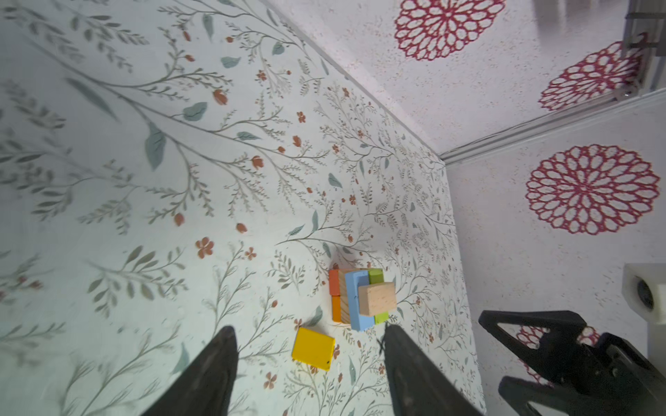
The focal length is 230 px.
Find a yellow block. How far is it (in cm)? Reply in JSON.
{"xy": [313, 345], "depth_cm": 25.1}
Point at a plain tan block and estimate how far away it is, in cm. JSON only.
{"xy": [378, 301], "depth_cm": 27.1}
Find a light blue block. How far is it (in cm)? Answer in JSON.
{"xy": [357, 279], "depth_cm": 27.6}
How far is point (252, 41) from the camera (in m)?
0.301
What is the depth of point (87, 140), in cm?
17.2
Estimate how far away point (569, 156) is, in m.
0.597
